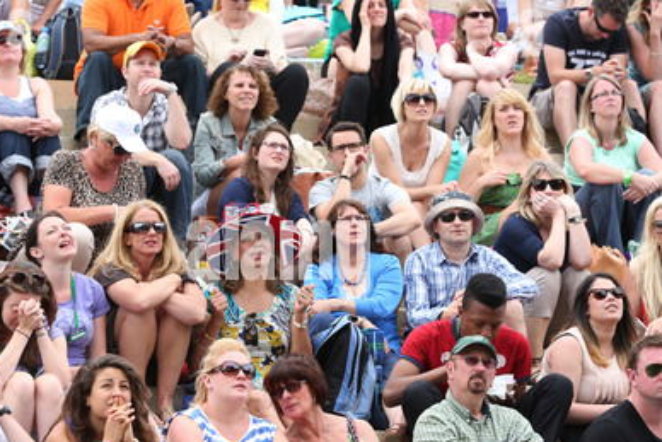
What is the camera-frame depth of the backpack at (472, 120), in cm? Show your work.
Edge pixels: (481, 96), (461, 152)
Physical size across the line of sight: about 36.3 cm
Size in the image = sqrt((481 - 461)^2 + (152 - 96)^2) = 59 px
Focal length: about 3140 px
Depth = focal length * physical size / size in the image = 3140 * 36.3 / 59 = 1931.9 cm
